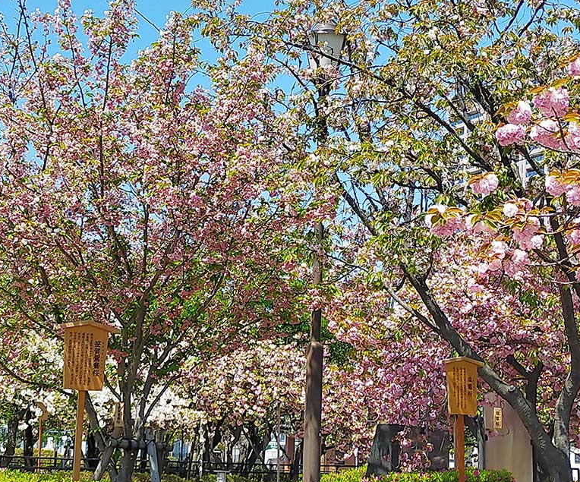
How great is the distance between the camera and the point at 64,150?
7651 mm

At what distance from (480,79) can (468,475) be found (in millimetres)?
5350

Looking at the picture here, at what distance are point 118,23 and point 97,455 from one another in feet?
52.3

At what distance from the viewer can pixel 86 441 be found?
2275 centimetres

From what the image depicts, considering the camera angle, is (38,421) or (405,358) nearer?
(405,358)

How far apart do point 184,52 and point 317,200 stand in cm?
226

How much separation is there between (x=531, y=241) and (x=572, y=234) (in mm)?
491

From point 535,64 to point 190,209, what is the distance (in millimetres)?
4226

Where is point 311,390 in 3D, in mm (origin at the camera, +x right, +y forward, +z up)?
(246, 8277, -1699)

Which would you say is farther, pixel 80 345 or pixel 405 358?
pixel 405 358

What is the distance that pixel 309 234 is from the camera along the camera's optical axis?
28.1 feet

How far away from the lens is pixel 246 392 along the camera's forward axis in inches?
769

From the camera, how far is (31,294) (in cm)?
836

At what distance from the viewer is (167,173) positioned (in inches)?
306

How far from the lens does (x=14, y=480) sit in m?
6.14

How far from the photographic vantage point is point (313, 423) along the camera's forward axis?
807cm

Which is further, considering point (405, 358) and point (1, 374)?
point (405, 358)

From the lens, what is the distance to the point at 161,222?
26.4 ft

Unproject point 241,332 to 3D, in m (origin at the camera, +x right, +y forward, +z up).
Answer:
(-0.65, 9.77, -1.23)

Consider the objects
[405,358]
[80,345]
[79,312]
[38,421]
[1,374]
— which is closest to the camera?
[80,345]

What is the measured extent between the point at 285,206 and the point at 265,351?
10.4m

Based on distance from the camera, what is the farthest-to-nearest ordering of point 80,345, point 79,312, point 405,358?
1. point 405,358
2. point 79,312
3. point 80,345

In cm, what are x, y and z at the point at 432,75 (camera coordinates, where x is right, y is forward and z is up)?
(155, 812, 180)
